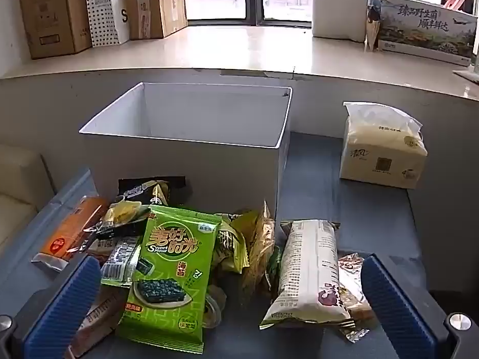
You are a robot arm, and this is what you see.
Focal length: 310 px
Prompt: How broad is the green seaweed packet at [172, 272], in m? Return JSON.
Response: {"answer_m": 0.072}

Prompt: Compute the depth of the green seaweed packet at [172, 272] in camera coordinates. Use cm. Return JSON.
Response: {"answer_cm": 28.5}

